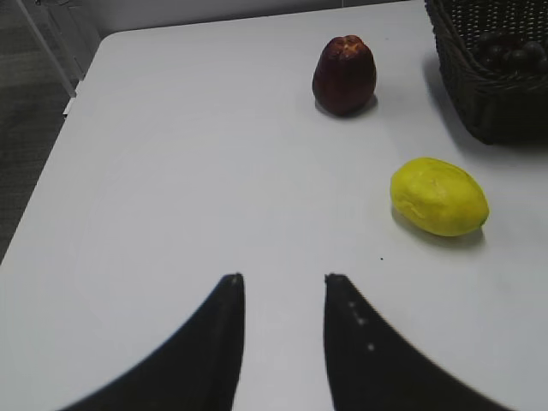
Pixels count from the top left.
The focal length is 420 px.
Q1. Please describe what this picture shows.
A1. The picture shows a white tabletop with a dark red fruit-like object, a bright yellow fruit-like object and part of a dark basket, viewed from above a pair of black gripper fingers.

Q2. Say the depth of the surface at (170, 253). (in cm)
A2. 37.6

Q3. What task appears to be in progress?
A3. The gripper appears to be preparing to pick up one of the fruit-like items, possibly to place it in the basket.

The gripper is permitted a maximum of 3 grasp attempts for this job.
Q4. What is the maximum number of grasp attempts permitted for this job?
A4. The maximum number of grasp attempts permitted is 3.

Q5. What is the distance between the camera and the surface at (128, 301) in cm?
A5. 35.1

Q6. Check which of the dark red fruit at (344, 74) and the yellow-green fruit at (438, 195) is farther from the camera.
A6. dark red fruit

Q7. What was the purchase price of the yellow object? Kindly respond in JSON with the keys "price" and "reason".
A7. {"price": null, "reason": "The purchase price cannot be determined from the photo."}

